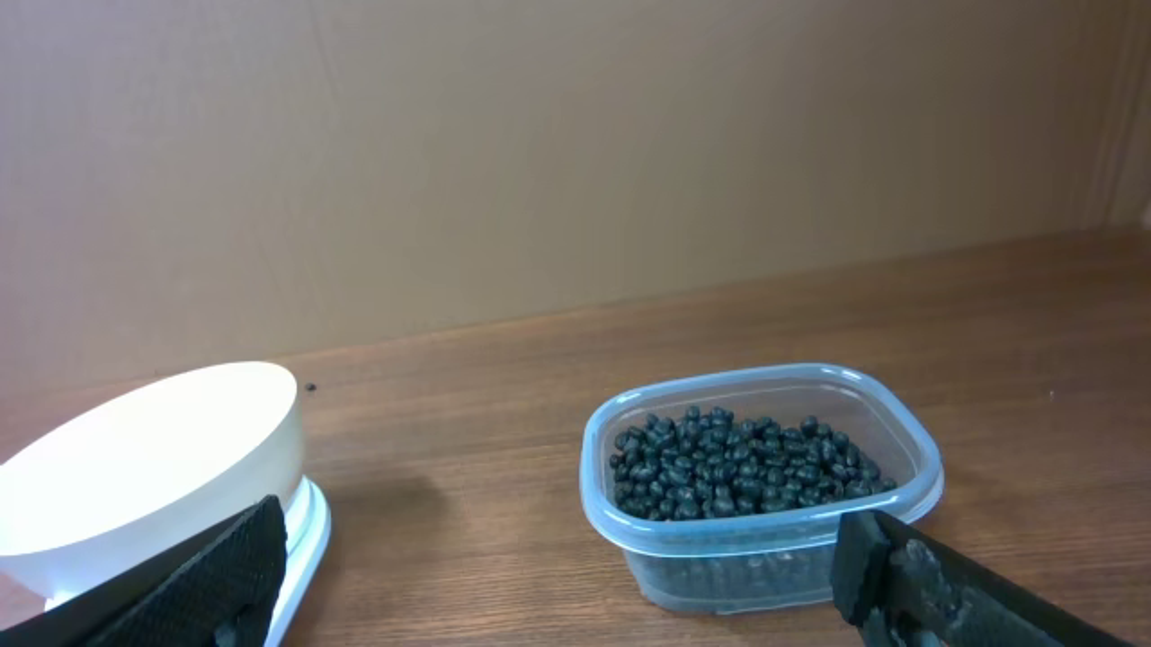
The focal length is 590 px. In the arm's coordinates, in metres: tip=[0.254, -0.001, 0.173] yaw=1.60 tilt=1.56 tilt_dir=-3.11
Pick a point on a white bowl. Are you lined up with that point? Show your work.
White bowl: at (150, 468)
Going straight down, the gripper lands: below the picture
Offset right in the picture ~ -0.312 m
Offset up in the picture ~ 0.238 m
Picture right, in the arm's axes = (cos(yaw), sin(yaw)) = (cos(1.60), sin(1.60)) = (-0.029, 1.000)
Picture up, in the arm's axes = (-sin(yaw), cos(yaw)) = (-1.000, -0.029)
Move = offset right * picture right + offset up * picture up = -0.312 * (-0.029, 1.000) + 0.238 * (-1.000, -0.029) = (-0.229, -0.319) m
Goal = tip + move = (0.254, -0.001) + (-0.229, -0.319) = (0.025, -0.320) m
Distance to move = sqrt((-0.229)**2 + (-0.319)**2) = 0.393 m
Lined up (within 0.02 m)? 0.393 >= 0.02, so no
